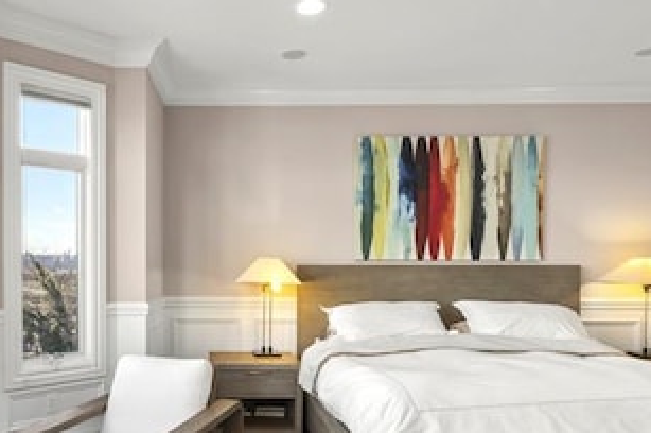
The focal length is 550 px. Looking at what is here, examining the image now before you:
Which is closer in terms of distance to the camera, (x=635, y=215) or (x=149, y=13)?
(x=149, y=13)

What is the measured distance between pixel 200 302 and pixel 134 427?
180 cm

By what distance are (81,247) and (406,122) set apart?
2.82 meters

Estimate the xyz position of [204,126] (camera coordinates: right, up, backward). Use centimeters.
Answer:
(-103, 73, -456)

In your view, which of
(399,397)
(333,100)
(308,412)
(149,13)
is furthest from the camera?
(333,100)

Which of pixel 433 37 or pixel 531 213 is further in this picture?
pixel 531 213

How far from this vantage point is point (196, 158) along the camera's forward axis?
4520 mm

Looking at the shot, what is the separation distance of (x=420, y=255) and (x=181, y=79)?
2386mm

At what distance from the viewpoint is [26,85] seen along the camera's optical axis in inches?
126

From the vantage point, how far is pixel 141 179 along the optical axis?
365 cm

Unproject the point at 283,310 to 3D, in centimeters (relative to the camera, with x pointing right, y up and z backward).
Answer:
(-38, -79, -452)

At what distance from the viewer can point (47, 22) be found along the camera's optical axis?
323 cm

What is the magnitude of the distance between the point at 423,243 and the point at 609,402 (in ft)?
7.47

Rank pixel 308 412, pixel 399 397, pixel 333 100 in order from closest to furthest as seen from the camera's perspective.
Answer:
pixel 399 397 → pixel 308 412 → pixel 333 100

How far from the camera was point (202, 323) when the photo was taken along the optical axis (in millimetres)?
4402

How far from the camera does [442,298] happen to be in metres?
4.66

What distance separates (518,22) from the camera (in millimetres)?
3789

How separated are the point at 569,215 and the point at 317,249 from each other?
205 centimetres

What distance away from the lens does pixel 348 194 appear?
4738mm

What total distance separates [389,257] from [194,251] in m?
1.60

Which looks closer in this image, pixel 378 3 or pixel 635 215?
pixel 378 3

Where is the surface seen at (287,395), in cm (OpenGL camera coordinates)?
(-29, -128, -382)

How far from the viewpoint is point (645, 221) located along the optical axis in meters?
5.09
